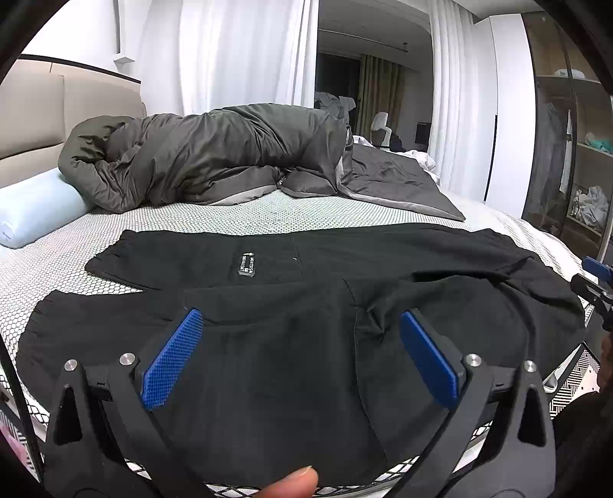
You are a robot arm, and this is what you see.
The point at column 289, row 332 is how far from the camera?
237 millimeters
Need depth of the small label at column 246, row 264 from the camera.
374 millimeters
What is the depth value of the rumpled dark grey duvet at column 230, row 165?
769 millimeters
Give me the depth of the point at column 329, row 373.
192 millimeters
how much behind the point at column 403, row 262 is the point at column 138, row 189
220 millimeters
